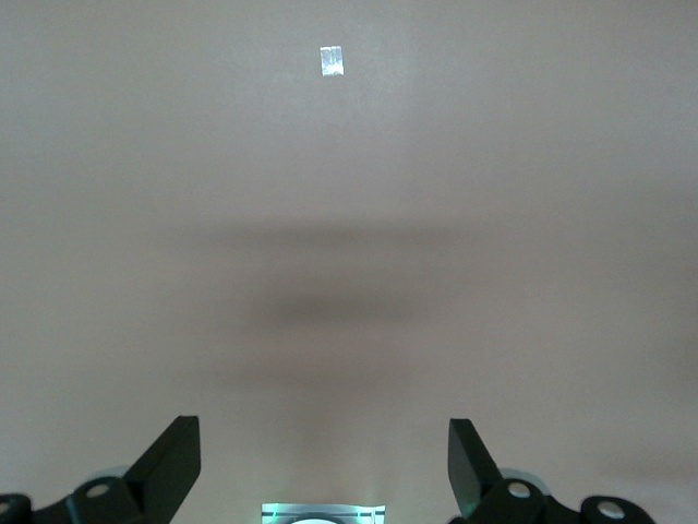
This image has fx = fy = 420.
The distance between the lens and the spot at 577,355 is 23in.
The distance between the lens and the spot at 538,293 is 22in.
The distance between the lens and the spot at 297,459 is 25in.
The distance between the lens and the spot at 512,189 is 21in.
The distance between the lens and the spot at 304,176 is 20in.
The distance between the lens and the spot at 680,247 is 22in.
